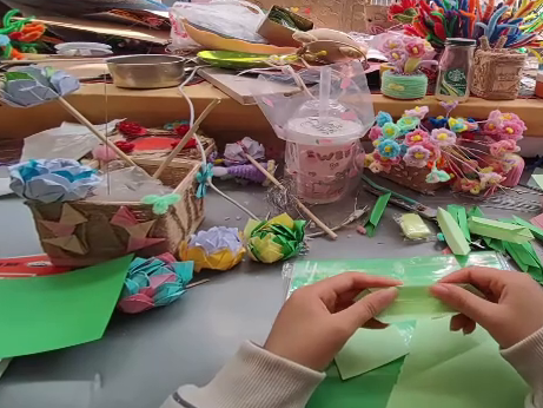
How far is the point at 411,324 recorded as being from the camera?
329 millimetres

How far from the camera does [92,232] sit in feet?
1.384

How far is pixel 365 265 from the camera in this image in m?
0.410

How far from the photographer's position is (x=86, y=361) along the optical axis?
37.1cm

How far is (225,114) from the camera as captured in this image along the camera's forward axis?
1.999 ft

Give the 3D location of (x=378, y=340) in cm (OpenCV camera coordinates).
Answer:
(8.5, 14.0, 32.4)

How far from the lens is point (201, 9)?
706 mm

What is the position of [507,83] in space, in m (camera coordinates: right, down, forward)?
(0.346, -0.236, 0.468)

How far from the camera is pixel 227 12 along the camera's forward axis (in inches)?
28.43

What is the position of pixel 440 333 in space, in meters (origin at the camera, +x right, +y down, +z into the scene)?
(0.135, 0.140, 0.316)

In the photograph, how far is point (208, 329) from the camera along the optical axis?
0.390m

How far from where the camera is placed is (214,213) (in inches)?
20.64
